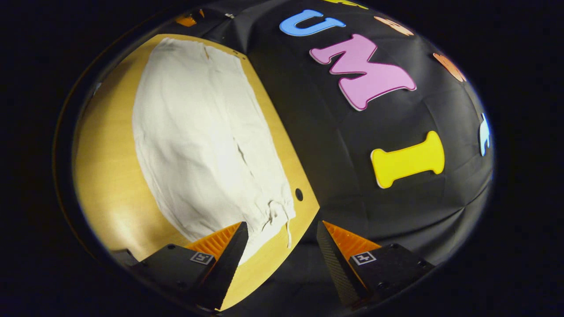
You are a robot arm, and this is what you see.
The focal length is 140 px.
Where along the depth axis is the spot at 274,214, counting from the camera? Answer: The depth is 35.5 cm.
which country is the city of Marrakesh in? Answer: Marrakesh is in Morocco.
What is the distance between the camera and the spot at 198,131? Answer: The spot at 198,131 sits about 26.0 cm away.
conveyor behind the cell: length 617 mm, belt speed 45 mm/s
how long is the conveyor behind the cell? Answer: 617 mm
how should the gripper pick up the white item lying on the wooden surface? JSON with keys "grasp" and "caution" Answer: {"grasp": "pinch a raised fold or edge and lift slowly", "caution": "avoid snagging the loose strings"}
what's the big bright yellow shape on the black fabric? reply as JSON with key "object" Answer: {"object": "letter I"}
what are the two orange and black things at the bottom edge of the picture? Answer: gripper fingers
